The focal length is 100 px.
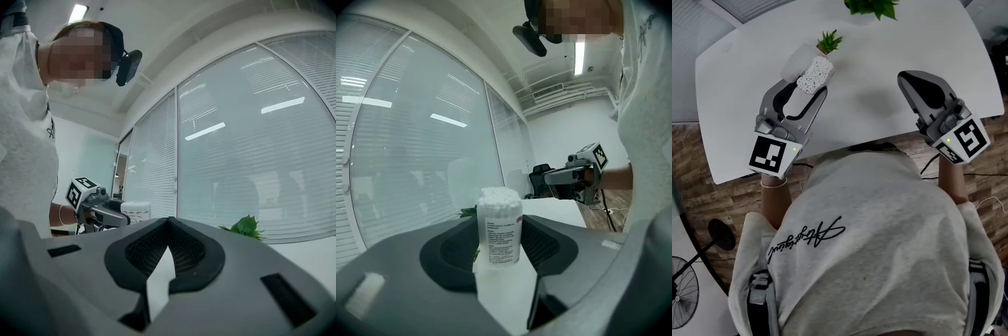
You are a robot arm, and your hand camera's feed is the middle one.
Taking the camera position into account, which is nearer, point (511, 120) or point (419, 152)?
point (419, 152)

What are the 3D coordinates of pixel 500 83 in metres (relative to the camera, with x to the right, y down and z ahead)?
(-0.056, -1.659, 1.600)

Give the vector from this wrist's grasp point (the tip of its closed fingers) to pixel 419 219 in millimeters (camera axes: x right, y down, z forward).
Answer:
(-376, 178, 217)

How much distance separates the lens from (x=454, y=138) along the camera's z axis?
0.59m

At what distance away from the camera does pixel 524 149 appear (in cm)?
201.9

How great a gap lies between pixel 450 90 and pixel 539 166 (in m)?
1.73

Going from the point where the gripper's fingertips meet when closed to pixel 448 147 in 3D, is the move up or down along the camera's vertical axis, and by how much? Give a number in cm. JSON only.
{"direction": "up", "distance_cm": 17.4}

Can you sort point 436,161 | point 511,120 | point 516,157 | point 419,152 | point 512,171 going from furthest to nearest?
point 511,120 > point 516,157 > point 512,171 > point 436,161 > point 419,152

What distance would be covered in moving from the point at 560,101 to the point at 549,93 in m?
0.42

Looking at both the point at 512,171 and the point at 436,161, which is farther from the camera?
the point at 512,171

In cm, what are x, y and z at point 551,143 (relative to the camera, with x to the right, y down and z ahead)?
(143.4, -73.9, 279.7)

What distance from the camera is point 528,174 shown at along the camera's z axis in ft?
6.12

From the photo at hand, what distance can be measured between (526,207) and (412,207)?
61.1 cm

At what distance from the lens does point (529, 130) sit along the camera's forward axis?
9.997 feet

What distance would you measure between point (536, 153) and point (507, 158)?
2.04 m

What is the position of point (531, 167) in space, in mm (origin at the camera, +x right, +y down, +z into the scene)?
(651, -7, 2278)

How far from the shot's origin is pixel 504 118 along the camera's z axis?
140.2cm

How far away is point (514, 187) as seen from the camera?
122.7 cm

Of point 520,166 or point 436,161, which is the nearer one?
point 436,161

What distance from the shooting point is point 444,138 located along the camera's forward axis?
0.52 metres

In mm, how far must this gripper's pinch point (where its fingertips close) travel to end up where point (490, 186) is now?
734

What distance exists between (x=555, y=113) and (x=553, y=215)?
10.940 ft

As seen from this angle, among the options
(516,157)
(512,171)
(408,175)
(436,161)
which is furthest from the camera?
(516,157)

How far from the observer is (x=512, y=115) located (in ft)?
6.04

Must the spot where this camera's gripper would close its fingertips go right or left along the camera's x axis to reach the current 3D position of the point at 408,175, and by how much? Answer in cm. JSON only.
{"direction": "left", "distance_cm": 41.7}

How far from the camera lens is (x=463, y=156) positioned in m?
0.64

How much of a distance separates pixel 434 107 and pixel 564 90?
3191mm
